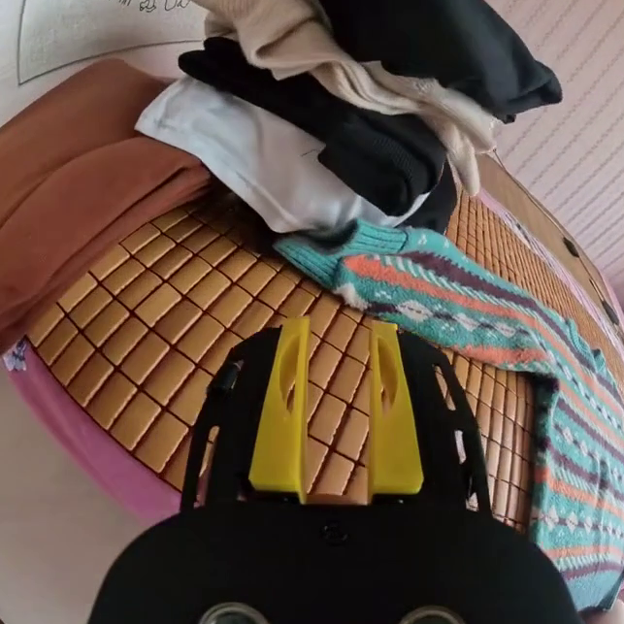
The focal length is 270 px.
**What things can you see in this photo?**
Folded clothes, a patterned sweater, a tiled mat, a gripper

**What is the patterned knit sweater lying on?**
The sweater is lying on the brown tiled mat.

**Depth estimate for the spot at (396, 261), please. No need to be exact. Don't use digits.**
Thirty-three centimetres

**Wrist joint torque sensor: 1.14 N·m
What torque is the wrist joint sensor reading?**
The wrist joint torque sensor reads 1.14 N·m.

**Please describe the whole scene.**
A black gripper with yellow fingers is held over a brown tiled mat with a pink edge. A pile of black, white and beige clothes sits toward the back, with rust-brown fabric on the left and a teal patterned knit on the right. Part of a pale pink striped surface shows at the upper right.

